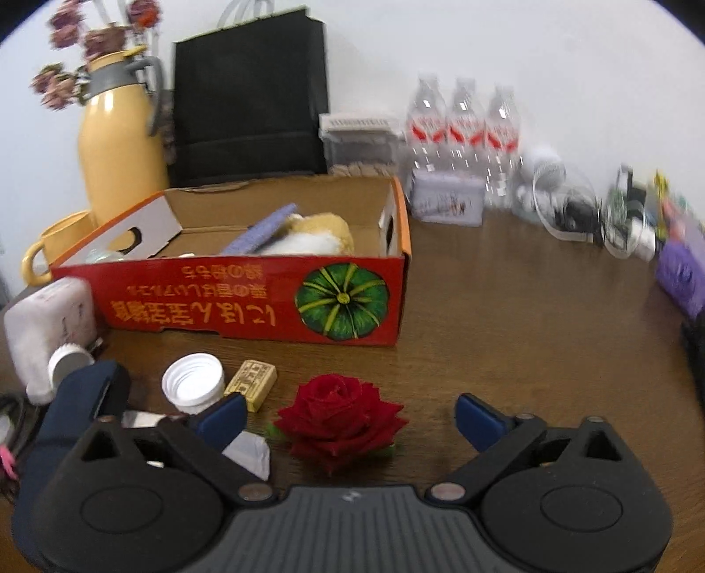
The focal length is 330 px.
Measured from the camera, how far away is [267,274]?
0.649 ft

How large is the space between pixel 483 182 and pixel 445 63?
0.235 meters

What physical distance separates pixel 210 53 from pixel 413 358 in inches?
21.21

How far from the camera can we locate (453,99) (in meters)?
0.434

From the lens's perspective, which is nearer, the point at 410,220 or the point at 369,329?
the point at 369,329

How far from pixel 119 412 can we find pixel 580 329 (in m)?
0.353

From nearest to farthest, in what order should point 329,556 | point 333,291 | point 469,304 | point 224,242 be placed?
point 329,556
point 333,291
point 469,304
point 224,242

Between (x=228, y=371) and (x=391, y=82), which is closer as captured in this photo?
(x=228, y=371)

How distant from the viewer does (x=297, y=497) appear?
0.056 metres

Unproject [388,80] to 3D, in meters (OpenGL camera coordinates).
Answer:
(0.060, 0.401, -0.446)

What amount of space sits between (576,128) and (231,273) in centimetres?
62.3

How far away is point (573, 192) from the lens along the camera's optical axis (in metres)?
0.468

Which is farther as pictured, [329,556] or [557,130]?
[557,130]

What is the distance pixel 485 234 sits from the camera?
413 mm

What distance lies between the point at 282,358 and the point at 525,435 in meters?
0.173

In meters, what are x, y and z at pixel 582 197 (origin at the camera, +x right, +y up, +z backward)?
(0.419, 0.221, -0.462)

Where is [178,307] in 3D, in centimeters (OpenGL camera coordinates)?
(-13.1, 0.8, -22.1)

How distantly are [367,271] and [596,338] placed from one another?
8.55 inches

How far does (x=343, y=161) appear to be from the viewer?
42.7 cm

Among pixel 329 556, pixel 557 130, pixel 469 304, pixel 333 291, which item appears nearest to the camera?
pixel 329 556

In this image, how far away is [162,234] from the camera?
384 mm

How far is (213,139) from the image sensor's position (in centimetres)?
44.1

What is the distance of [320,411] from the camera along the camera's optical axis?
0.142 meters
